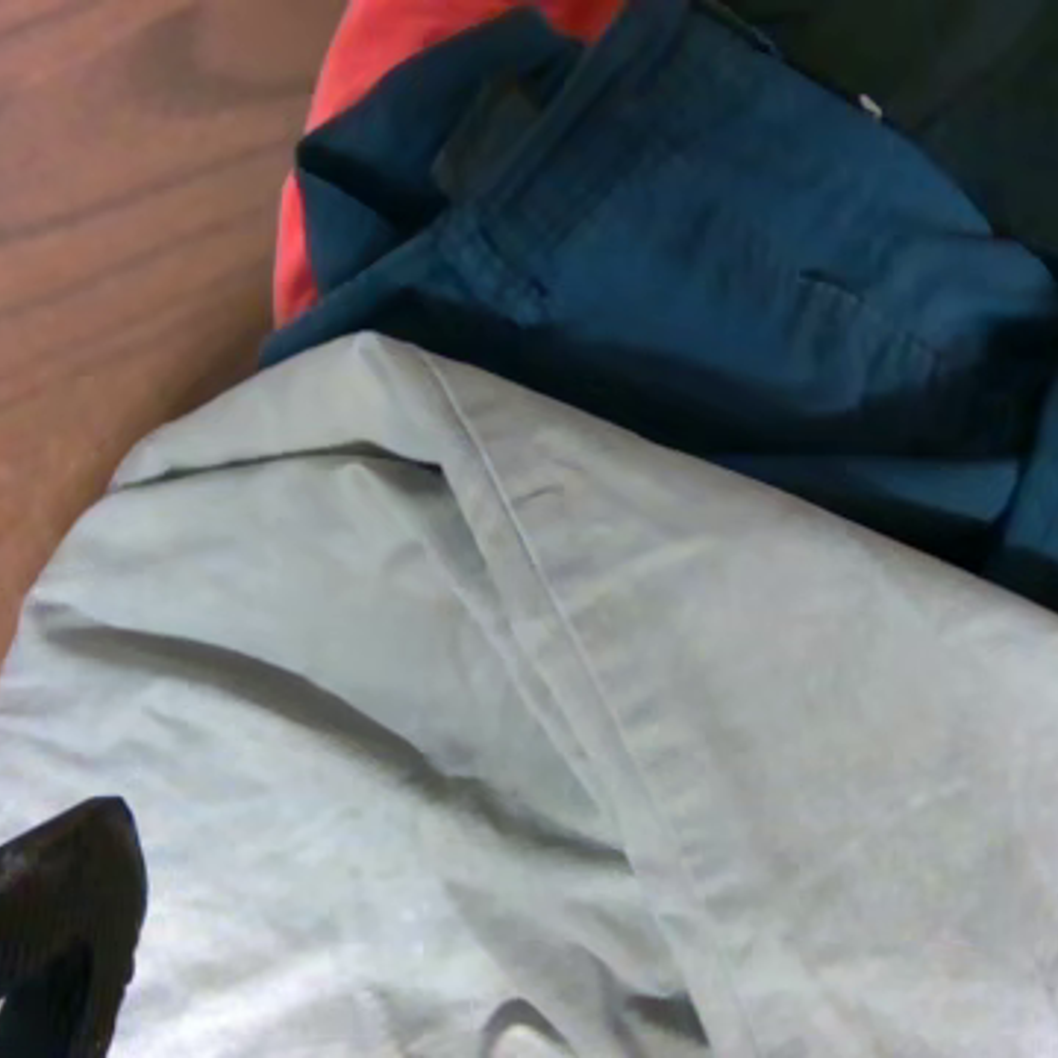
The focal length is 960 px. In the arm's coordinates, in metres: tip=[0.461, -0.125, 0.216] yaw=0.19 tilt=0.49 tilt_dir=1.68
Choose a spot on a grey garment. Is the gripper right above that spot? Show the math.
Grey garment: at (606, 768)
Where the gripper would land: (580, 710)
Gap right in the picture ≈ 0.006 m
Gap up in the picture ≈ -0.014 m
Picture right, in the arm's axes = (cos(yaw), sin(yaw)) = (cos(0.19), sin(0.19)) = (0.982, 0.189)
Picture up, in the arm's axes = (-sin(yaw), cos(yaw)) = (-0.189, 0.982)
Move = gap right × picture right + gap up × picture up = 0.006 × (0.982, 0.189) + (-0.014) × (-0.189, 0.982) = (0.009, -0.013) m
Goal = tip + move = (0.461, -0.125) + (0.009, -0.013) = (0.470, -0.138) m
Length of the move = √(0.009² + (-0.013)²) = 0.016 m
Lined up (within 0.02 m)? 0.016 < 0.02, so yes
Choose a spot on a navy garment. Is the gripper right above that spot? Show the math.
Navy garment: at (621, 218)
Where the gripper would land: (580, 710)
Gap right in the picture ≈ 0.011 m
Gap up in the picture ≈ 0.130 m
Picture right, in the arm's axes = (cos(yaw), sin(yaw)) = (cos(0.19), sin(0.19)) = (0.982, 0.189)
Picture up, in the arm's axes = (-sin(yaw), cos(yaw)) = (-0.189, 0.982)
Move = gap right × picture right + gap up × picture up = 0.011 × (0.982, 0.189) + 0.130 × (-0.189, 0.982) = (-0.014, 0.130) m
Goal = tip + move = (0.461, -0.125) + (-0.014, 0.130) = (0.447, 0.005) m
Length of the move = √((-0.014)² + 0.130²) = 0.131 m
Lined up (within 0.02 m)? 0.131 ≥ 0.02, so no
